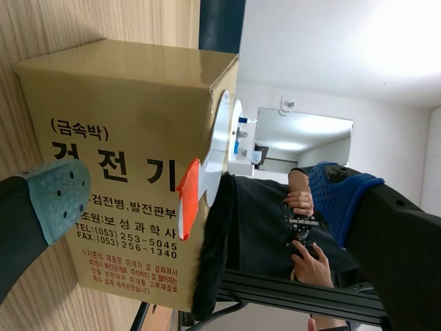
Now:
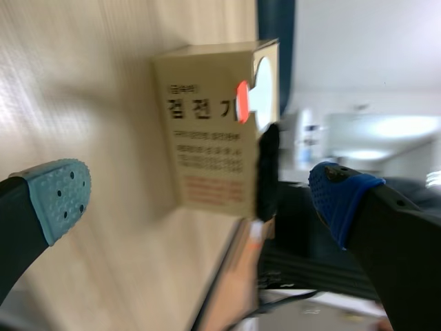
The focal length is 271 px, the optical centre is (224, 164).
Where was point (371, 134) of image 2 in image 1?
[294, 130]
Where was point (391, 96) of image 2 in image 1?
[314, 96]
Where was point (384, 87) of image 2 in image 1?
[308, 87]
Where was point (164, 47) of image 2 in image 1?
[47, 43]
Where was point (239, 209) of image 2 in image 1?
[170, 300]
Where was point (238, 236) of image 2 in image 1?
hidden
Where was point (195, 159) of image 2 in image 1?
[102, 232]
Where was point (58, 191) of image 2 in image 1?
on the gripper
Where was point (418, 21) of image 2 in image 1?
[345, 31]
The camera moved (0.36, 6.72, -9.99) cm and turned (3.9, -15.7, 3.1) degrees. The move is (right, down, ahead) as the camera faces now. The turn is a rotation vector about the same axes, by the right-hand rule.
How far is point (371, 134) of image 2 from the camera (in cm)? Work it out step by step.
Match in image 1: (294, 130)
Lens distortion: small
With the camera's turn undone = (294, 130) rotated by (-3.9, 15.7, -3.1) degrees = (379, 140)
Parallax in x = 379 − 371 = 8 px, too small to triangulate
Depth by eye ≈ 274.3 cm
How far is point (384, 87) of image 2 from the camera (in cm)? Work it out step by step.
Match in image 1: (308, 87)
Lens distortion: small
With the camera's turn undone = (308, 87) rotated by (-3.9, 15.7, -3.1) degrees = (392, 91)
Parallax in x = 392 − 384 = 8 px, too small to triangulate
Depth by eye ≈ 247.5 cm
